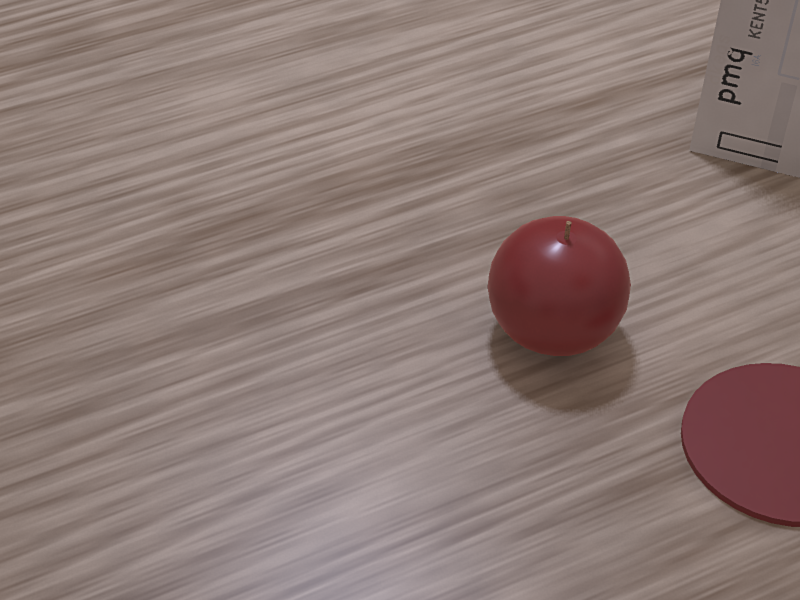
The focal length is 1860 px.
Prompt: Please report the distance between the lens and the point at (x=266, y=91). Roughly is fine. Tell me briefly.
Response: Estimated at 1086 mm.

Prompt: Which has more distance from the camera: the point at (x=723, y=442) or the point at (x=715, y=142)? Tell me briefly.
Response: the point at (x=715, y=142)

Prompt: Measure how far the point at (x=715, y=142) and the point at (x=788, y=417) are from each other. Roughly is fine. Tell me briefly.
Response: Estimated: 203 mm.

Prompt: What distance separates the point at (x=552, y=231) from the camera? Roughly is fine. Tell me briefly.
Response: Its depth is about 915 mm.

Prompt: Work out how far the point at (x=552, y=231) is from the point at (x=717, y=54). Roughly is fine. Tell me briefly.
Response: It comes to 173 mm.

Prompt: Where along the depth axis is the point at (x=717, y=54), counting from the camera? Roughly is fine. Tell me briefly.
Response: Roughly 1016 mm from the viewpoint.

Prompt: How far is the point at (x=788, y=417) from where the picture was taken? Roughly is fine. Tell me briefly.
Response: 918 mm from the camera.

